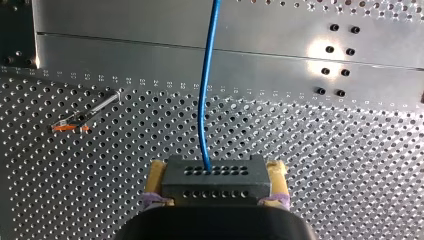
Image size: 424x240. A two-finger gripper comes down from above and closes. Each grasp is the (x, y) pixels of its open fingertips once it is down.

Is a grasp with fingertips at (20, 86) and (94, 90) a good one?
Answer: No

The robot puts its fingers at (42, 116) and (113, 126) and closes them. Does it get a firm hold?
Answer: Yes

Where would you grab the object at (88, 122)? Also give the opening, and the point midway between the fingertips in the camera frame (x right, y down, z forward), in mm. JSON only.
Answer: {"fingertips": [[61, 98], [95, 139]], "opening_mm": 55, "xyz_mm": [-146, -9, 328]}

